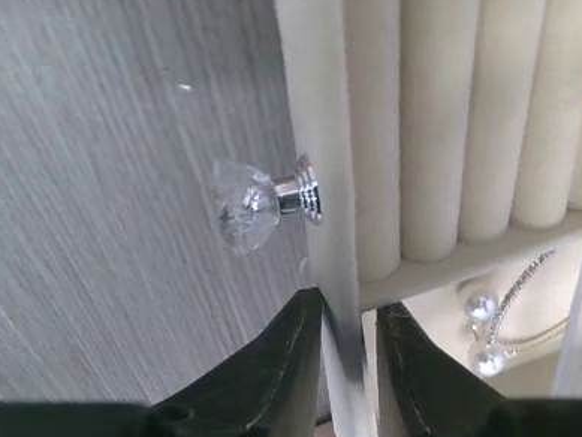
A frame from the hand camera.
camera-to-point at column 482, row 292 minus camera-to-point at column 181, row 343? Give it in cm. approx. -9.0 cm
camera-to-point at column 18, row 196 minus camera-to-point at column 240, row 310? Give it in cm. approx. -6.0 cm
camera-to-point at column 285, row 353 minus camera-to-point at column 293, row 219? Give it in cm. approx. -14.0 cm
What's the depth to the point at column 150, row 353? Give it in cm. approx. 26.8 cm
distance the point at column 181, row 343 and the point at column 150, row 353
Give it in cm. approx. 1.4 cm
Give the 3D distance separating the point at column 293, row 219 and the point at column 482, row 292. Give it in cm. approx. 8.7 cm
